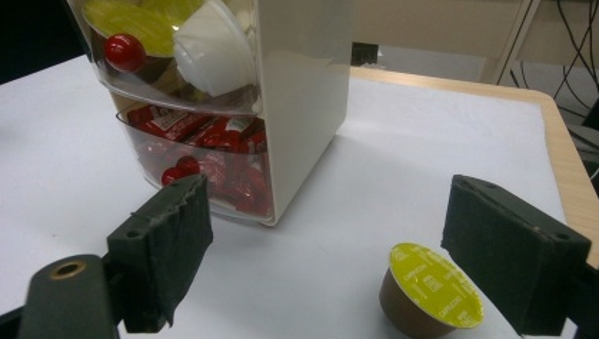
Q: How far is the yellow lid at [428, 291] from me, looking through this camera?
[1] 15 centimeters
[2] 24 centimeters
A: 1
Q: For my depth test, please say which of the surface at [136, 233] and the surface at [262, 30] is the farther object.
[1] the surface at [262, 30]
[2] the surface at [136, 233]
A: 1
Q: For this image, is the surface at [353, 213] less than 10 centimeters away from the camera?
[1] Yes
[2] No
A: 2
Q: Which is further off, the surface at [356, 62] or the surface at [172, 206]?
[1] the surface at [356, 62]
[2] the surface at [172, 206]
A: 1
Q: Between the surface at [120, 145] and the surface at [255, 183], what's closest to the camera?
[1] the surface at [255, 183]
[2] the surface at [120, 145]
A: 1
